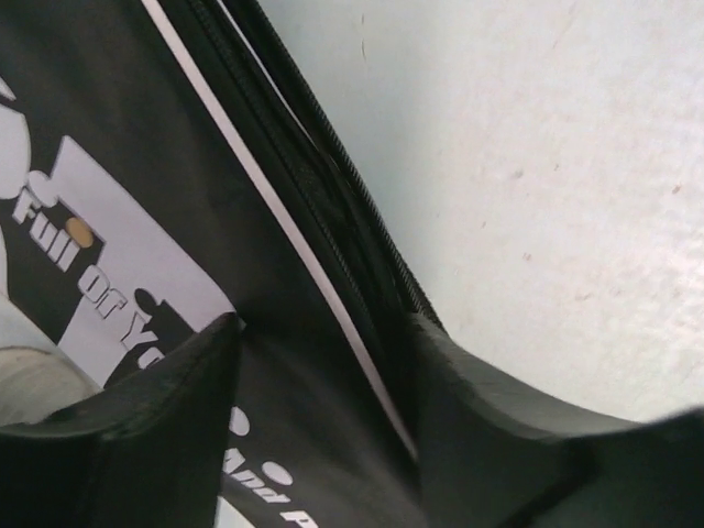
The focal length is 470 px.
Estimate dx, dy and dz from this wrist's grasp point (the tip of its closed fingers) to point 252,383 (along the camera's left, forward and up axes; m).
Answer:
(0.024, 0.008, -0.022)

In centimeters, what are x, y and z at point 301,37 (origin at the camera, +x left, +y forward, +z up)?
(1.6, 14.4, 6.9)

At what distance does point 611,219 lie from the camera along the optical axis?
0.14 metres

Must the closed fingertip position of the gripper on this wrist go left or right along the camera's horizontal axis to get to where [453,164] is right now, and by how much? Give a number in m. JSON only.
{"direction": "right", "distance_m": 0.041}

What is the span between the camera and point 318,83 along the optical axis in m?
0.15

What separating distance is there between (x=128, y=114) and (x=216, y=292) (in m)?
0.06

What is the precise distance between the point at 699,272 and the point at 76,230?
20.0 cm

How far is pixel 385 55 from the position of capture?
0.14 m

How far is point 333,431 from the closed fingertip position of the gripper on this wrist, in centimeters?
3.7

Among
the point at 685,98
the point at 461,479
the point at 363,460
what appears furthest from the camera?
the point at 363,460

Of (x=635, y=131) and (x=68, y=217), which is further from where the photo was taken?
(x=68, y=217)

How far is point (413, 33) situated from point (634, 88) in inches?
2.38

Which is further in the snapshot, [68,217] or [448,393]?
[68,217]

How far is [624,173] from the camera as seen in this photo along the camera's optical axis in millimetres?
136

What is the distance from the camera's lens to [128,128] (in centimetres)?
13.7

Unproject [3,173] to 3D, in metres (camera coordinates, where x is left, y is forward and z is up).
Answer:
(0.127, 0.165, 0.033)

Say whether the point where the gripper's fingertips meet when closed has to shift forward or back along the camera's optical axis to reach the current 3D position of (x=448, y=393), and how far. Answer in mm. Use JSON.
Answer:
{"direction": "back", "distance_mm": 55}

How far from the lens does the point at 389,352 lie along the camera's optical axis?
0.453 feet

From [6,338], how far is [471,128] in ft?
0.85

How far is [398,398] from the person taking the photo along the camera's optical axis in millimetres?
138

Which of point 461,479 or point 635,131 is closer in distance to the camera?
point 461,479

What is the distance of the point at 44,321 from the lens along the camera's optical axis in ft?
0.65

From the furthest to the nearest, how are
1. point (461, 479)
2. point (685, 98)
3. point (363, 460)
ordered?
point (363, 460) > point (685, 98) > point (461, 479)

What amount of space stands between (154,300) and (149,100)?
2.73 inches

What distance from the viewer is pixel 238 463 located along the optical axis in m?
0.18

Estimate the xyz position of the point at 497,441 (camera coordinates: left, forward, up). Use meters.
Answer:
(-0.021, 0.069, -0.026)
